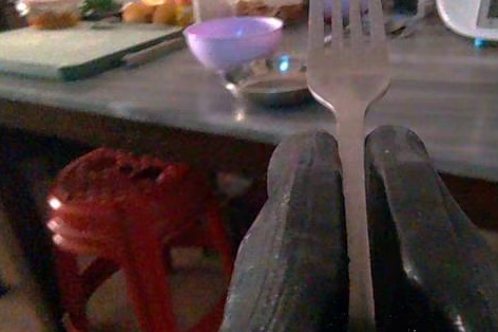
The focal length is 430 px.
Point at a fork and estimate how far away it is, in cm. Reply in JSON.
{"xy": [347, 71], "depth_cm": 11.6}
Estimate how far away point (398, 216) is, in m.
0.07
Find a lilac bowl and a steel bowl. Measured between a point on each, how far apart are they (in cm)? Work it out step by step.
Lilac bowl: pixel (225, 42), depth ≈ 53.9 cm
Steel bowl: pixel (284, 79), depth ≈ 54.1 cm
Difference across the image ≈ 8.8 cm
Depth difference = 54.1 - 53.9 = 0.2 cm
Straight-line distance = √(difference across the image² + depth difference²) = √(8.8² + 0.2²) = 8.8 cm
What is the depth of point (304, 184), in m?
0.07
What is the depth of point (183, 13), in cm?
84.6
